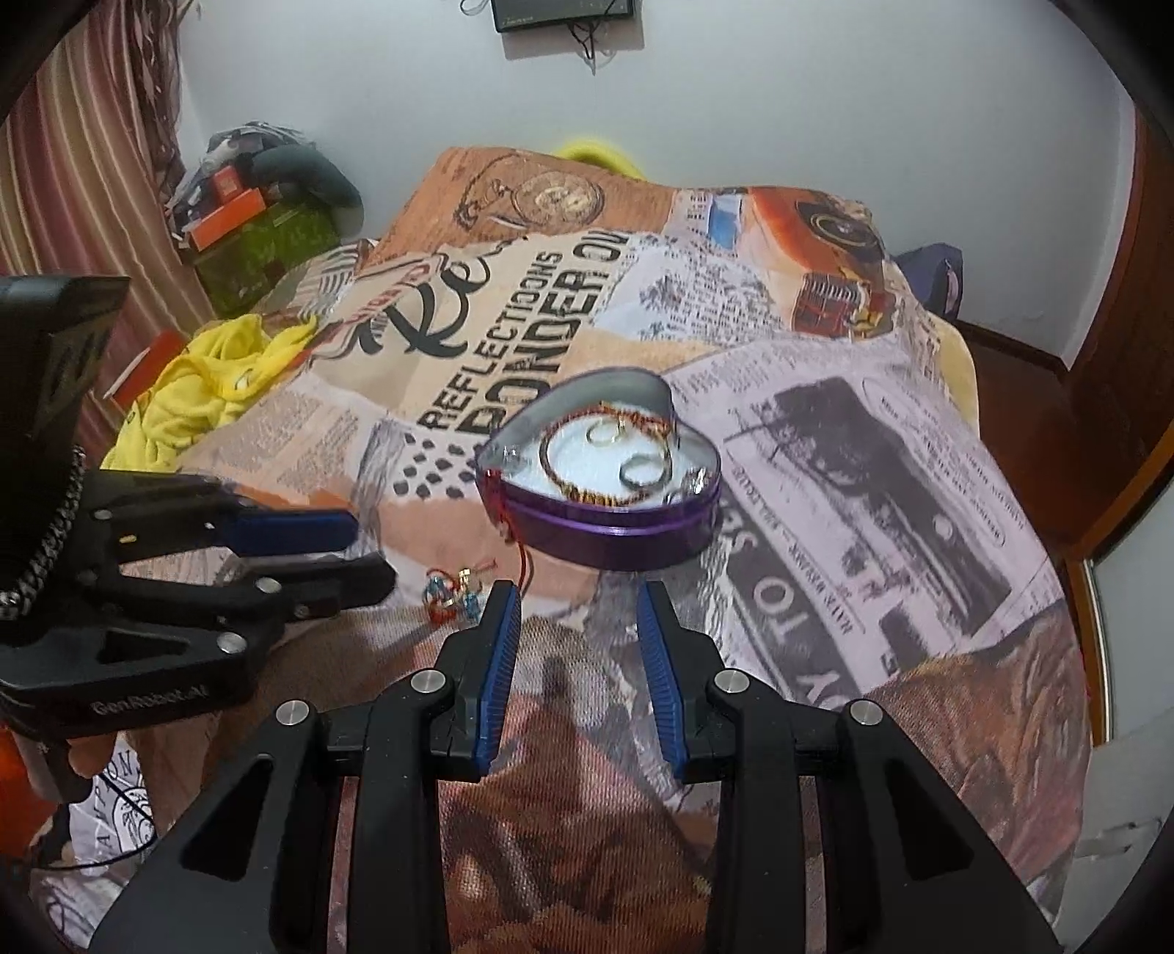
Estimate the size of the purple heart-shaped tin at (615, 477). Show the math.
Physical size ≈ 8.7 cm
Endpoints: (526, 545), (686, 424)
Size in the image = √((686 - 526)² + (545 - 424)²) = 201 px
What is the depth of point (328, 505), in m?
0.199
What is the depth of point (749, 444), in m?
0.221
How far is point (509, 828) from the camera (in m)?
0.113
